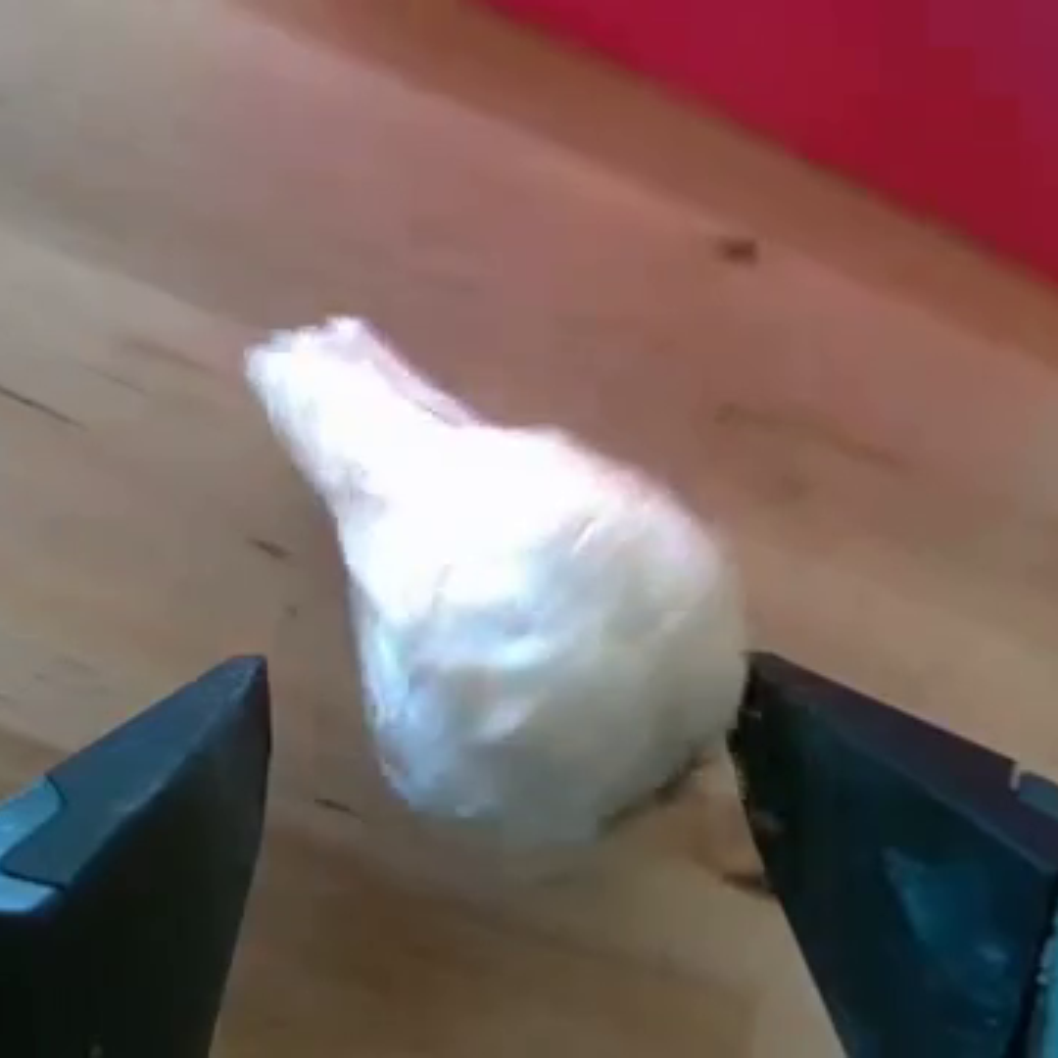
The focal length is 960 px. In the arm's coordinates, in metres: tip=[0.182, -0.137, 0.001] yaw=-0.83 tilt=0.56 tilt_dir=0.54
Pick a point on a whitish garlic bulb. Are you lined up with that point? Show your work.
Whitish garlic bulb: at (527, 633)
Going straight down, the gripper lands at: (519, 691)
Error right in the picture ≈ -0.004 m
Error up in the picture ≈ 0.005 m
Picture right, in the arm's axes = (cos(yaw), sin(yaw)) = (cos(-0.83), sin(-0.83)) = (0.675, -0.738)
Picture up, in the arm's axes = (-sin(yaw), cos(yaw)) = (0.738, 0.675)
Move = error right × picture right + error up × picture up = -0.004 × (0.675, -0.738) + 0.005 × (0.738, 0.675) = (0.001, 0.006) m
Target = tip + move = (0.182, -0.137) + (0.001, 0.006) = (0.183, -0.131) m
Length of the move = √(0.001² + 0.006²) = 0.006 m
Lined up (within 0.02 m)? 0.006 < 0.02, so yes
